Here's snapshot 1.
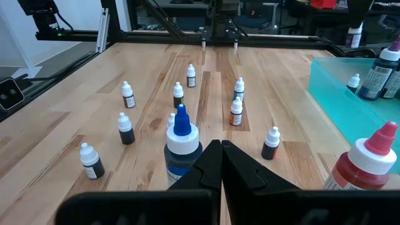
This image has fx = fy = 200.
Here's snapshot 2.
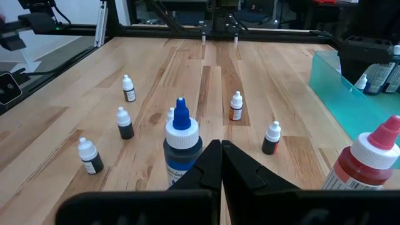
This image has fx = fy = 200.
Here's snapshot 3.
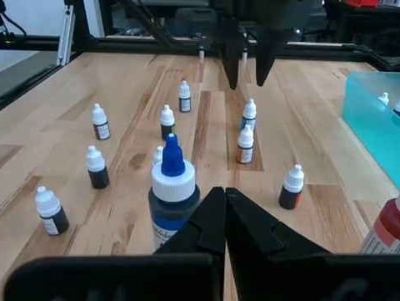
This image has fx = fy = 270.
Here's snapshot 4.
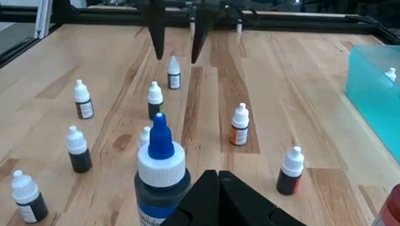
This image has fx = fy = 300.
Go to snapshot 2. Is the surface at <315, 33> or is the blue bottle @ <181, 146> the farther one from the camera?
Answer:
surface at <315, 33>
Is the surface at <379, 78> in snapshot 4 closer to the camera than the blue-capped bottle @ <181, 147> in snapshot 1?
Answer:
No.
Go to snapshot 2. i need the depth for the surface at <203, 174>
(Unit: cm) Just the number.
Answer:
6.7
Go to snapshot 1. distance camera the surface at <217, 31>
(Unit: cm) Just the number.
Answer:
67.9
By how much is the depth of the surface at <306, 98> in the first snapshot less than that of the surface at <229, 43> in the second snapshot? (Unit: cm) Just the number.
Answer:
24.6
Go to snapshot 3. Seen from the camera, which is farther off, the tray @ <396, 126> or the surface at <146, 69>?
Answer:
surface at <146, 69>
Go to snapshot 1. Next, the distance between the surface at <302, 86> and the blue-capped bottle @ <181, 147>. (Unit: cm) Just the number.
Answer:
39.1
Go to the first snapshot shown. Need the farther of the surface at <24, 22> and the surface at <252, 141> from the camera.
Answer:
surface at <24, 22>
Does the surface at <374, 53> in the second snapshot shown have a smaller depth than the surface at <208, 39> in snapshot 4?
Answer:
Yes.
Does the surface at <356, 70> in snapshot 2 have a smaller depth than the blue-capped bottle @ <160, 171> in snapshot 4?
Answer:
No.
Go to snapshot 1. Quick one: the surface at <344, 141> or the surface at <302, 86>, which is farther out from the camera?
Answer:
surface at <302, 86>
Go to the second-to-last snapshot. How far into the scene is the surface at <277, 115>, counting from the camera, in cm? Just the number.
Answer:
44.1
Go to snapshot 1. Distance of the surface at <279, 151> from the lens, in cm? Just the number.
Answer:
28.9
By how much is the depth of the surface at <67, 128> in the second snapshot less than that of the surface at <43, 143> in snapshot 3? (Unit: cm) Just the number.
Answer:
5.3
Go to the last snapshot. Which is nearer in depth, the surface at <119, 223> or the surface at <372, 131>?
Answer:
surface at <119, 223>
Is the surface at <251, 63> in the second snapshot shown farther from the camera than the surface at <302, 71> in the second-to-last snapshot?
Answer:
No.
